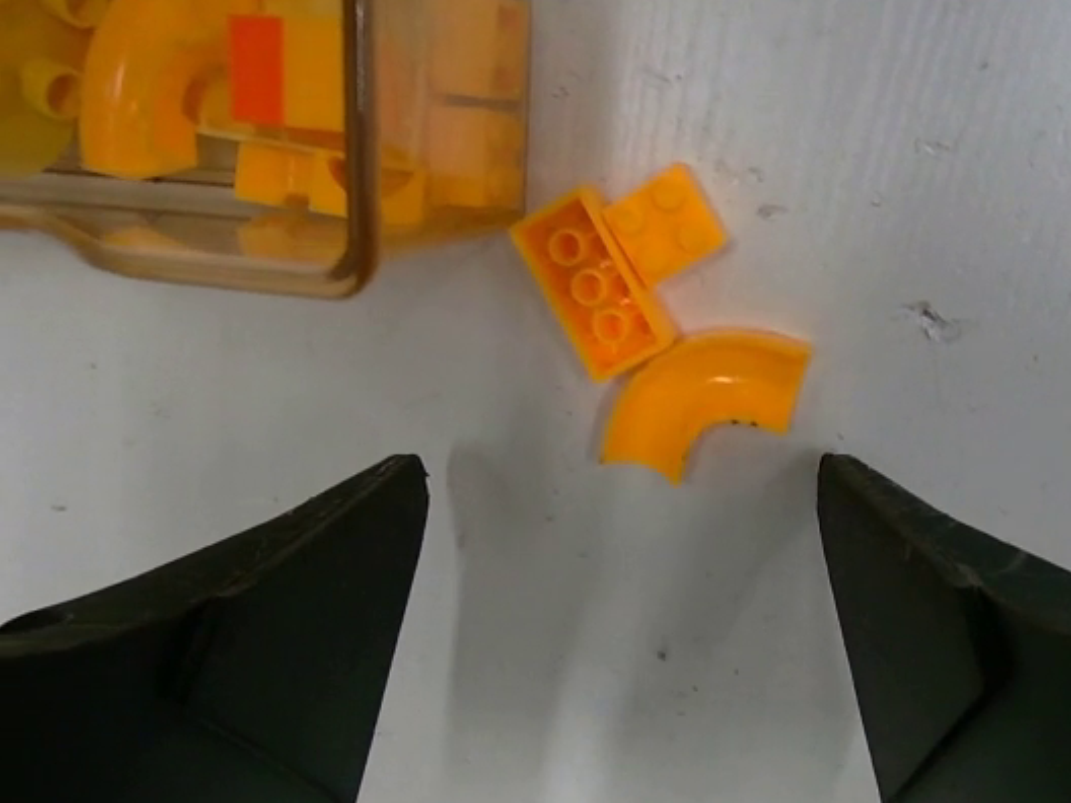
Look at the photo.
Using depth, how far is the yellow lego at (x=666, y=228) from the amber bin at (x=220, y=171)? [mm] Use a full sentence.
As the crow flies, the yellow lego at (x=666, y=228) to the amber bin at (x=220, y=171) is 84 millimetres.
width of the yellow lego at (x=666, y=228)? [mm] Use a full sentence.
To grasp the yellow lego at (x=666, y=228), the gripper must open about 16 millimetres.
